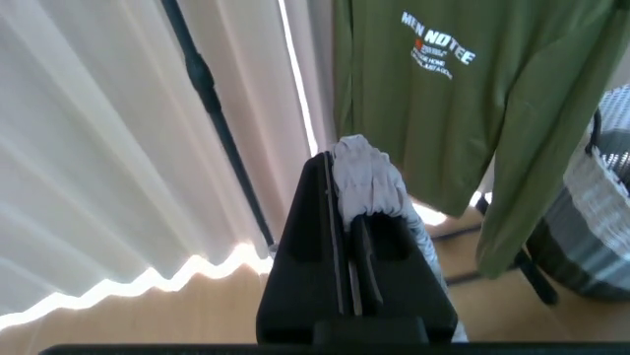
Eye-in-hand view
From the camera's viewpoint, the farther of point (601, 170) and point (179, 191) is point (179, 191).
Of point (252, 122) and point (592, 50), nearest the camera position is point (592, 50).
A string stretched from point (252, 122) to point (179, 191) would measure 27.2 cm.
